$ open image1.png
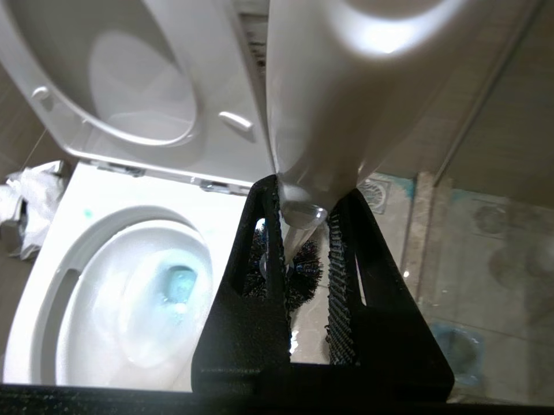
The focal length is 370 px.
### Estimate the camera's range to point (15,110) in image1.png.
The depth is 85.5 centimeters.

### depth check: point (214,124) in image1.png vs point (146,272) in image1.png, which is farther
It's point (146,272) in image1.png.

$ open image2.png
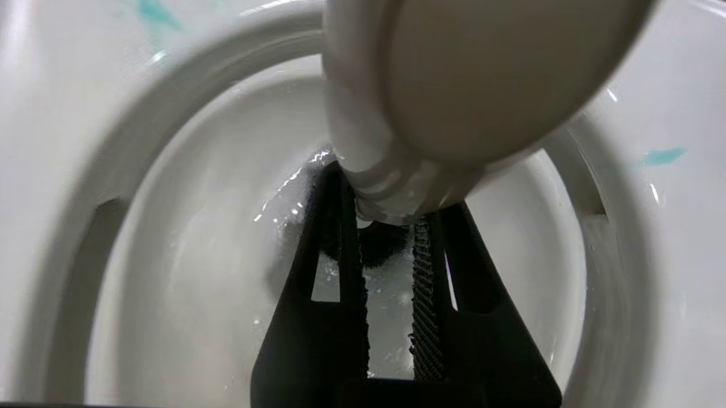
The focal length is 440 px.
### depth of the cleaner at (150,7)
Roughly 17.8 centimeters from the viewpoint.

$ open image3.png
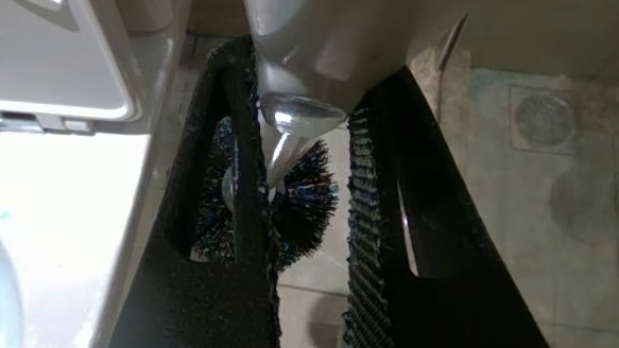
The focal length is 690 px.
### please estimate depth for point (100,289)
Its depth is about 52.2 centimeters.

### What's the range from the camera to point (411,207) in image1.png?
It's roughly 100.6 centimeters from the lens.

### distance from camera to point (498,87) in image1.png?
Estimated at 67.6 centimeters.

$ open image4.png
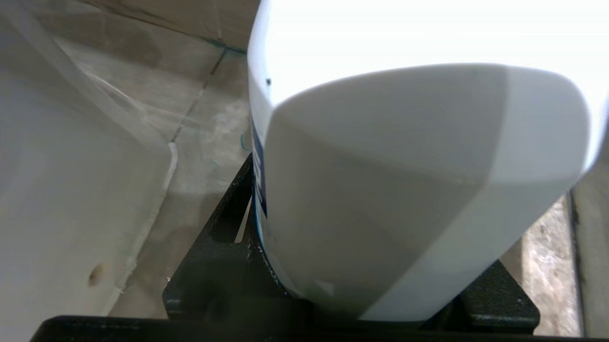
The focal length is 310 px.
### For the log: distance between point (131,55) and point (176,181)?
approx 16.2 centimeters

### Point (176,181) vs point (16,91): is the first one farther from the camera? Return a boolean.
true

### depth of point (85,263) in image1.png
Estimated at 68.3 centimeters.

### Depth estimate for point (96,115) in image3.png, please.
That's 51.5 centimeters.

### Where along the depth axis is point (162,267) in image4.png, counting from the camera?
Point (162,267) in image4.png sits about 26.9 centimeters away.

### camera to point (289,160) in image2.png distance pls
Depth: 32.0 centimeters.

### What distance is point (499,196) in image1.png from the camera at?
The depth is 99.8 centimeters.

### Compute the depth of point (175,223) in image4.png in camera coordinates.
About 28.4 centimeters from the camera.

